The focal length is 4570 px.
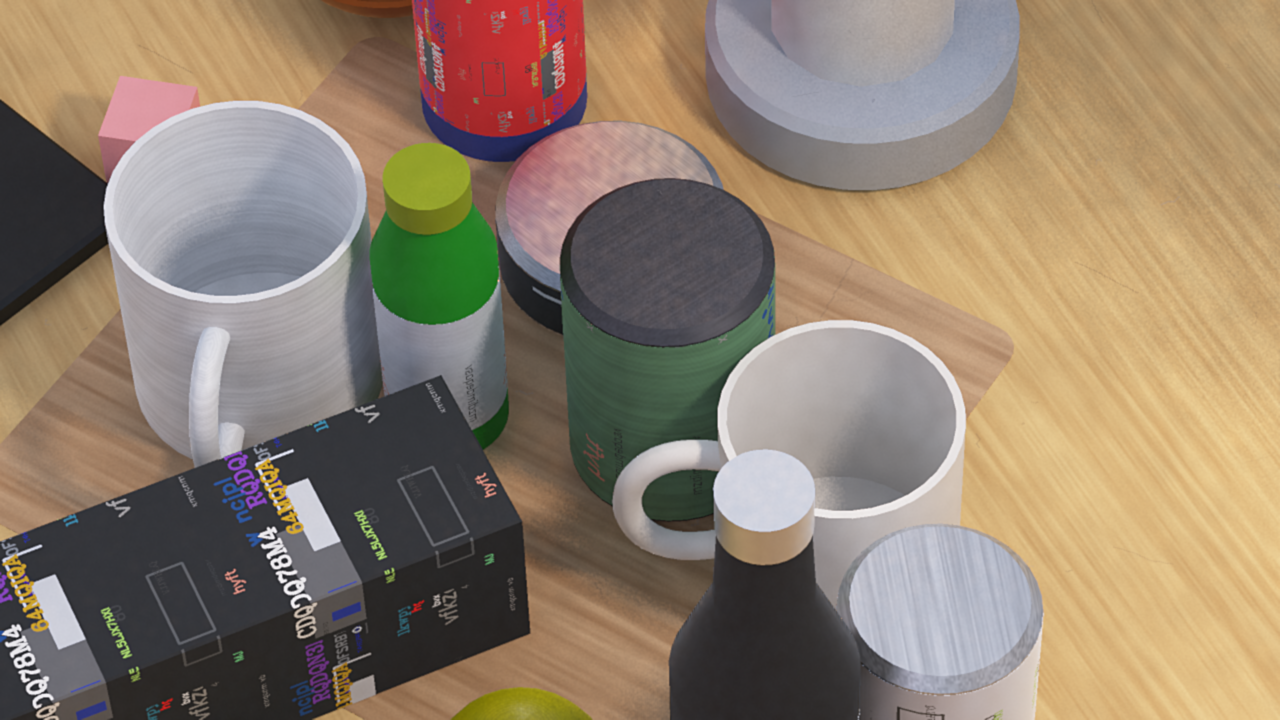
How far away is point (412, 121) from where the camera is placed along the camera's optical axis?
174.7 centimetres

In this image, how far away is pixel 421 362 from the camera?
1604mm

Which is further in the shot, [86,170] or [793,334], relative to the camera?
[86,170]

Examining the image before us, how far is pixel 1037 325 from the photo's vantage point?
1.68 meters

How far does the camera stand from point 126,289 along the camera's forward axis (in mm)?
1597

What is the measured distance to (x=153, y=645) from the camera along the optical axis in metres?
1.52

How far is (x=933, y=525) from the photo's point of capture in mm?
1479

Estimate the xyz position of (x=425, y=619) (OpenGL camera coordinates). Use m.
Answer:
(-0.073, -0.089, -1.565)

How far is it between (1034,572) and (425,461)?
0.729 feet

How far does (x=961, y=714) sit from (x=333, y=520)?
0.770 feet

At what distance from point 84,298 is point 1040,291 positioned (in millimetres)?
355

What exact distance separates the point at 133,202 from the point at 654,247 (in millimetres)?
196

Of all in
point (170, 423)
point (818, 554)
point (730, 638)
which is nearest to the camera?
point (730, 638)

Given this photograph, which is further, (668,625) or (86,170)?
(86,170)

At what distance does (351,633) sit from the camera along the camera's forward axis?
1552mm

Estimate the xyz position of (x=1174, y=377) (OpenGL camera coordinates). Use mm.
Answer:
(195, -6, -1664)

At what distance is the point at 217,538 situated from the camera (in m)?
1.54
